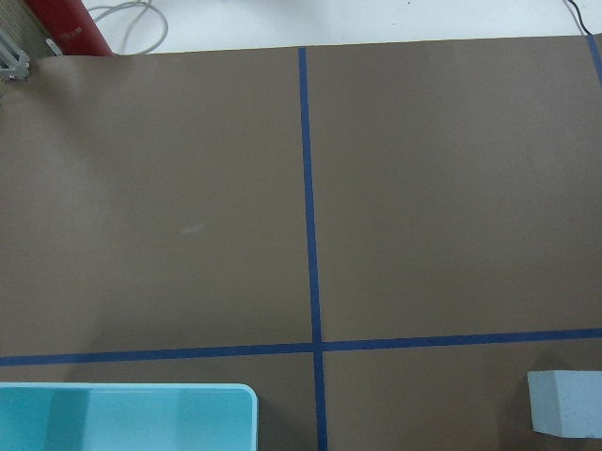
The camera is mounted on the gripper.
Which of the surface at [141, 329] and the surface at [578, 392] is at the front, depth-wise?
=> the surface at [578, 392]
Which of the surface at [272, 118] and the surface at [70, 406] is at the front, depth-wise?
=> the surface at [70, 406]
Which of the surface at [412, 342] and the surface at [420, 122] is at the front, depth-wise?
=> the surface at [412, 342]
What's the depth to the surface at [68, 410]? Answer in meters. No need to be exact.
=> 0.47 m
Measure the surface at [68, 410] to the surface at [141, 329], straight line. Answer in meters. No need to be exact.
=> 0.11 m
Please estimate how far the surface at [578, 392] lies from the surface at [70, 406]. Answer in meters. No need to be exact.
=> 0.52 m
